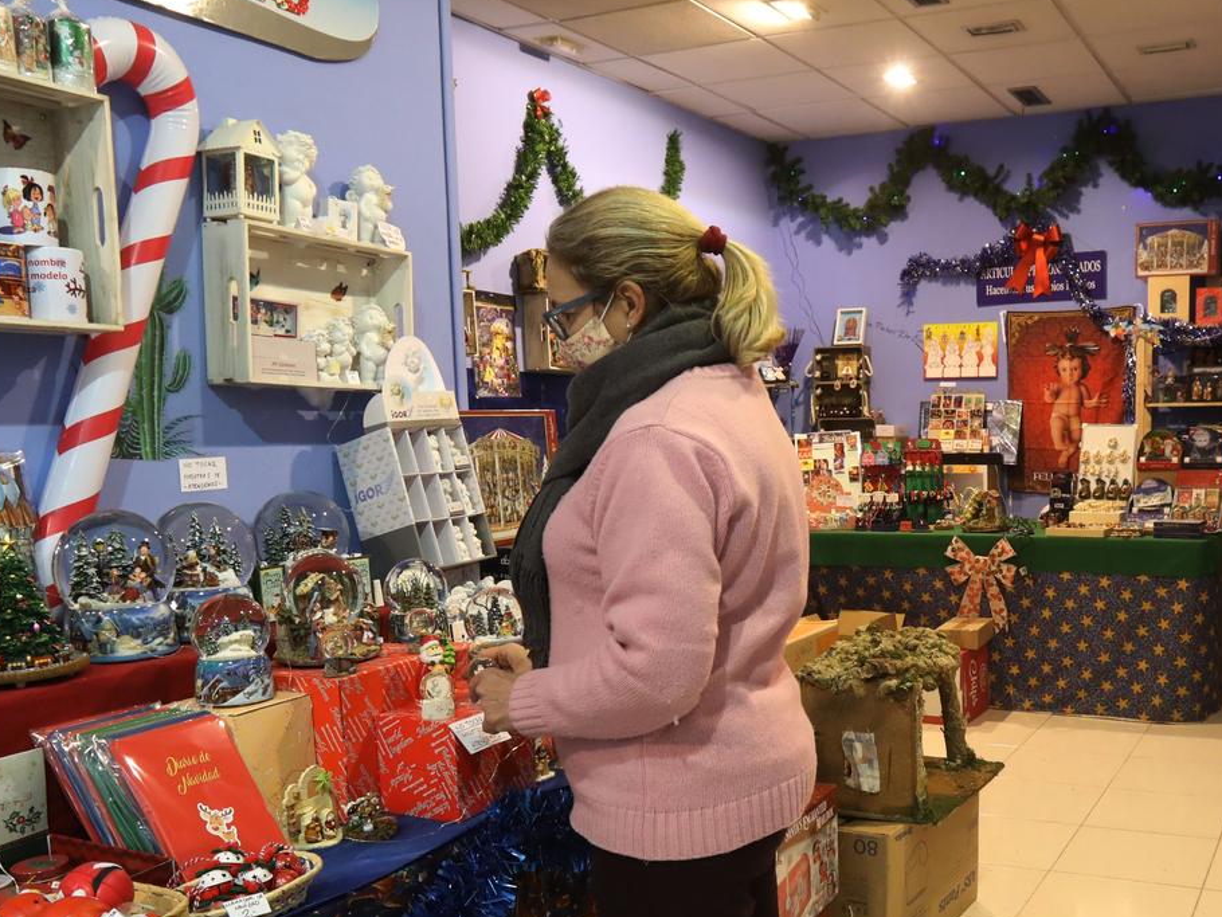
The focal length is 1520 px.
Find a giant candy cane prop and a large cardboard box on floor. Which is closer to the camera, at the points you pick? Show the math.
Giant candy cane prop: at (133, 274), depth ≈ 207.9 cm
Large cardboard box on floor: at (901, 886), depth ≈ 290.0 cm
Comparison: 207.9 < 290.0
Closer: giant candy cane prop
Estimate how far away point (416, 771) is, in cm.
183.1
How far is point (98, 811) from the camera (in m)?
1.606
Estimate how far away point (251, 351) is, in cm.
228.2
